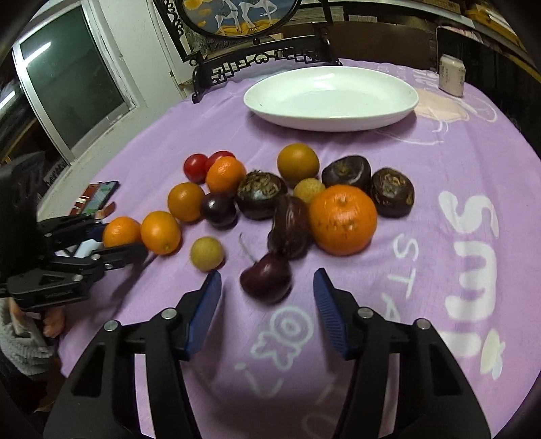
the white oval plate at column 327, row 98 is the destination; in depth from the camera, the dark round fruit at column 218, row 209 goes farther
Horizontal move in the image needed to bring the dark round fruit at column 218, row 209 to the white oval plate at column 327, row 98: right.
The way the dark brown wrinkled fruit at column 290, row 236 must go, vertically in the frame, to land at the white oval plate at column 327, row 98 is up.
